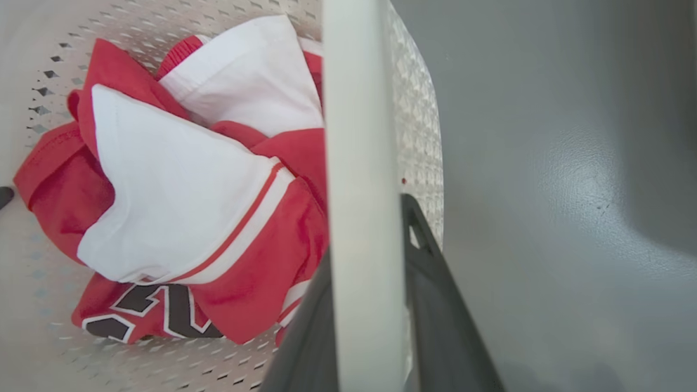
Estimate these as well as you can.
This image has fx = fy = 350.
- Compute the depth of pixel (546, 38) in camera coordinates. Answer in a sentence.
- From the viewpoint of this photo, pixel (546, 38) is 0.188 m away.
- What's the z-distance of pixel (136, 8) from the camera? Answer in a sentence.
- As far as I can tell, pixel (136, 8) is 0.195 m from the camera.
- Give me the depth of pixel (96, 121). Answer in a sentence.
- Pixel (96, 121) appears at a camera distance of 0.208 m.
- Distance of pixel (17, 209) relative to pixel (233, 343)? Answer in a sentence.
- The straight-line distance between pixel (233, 343) and pixel (17, 209) is 0.172 m.
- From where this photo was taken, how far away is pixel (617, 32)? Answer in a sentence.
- The estimated depth of pixel (617, 32) from the camera is 0.181 m.
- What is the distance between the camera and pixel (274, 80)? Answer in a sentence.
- From the lens, pixel (274, 80) is about 0.192 m away.
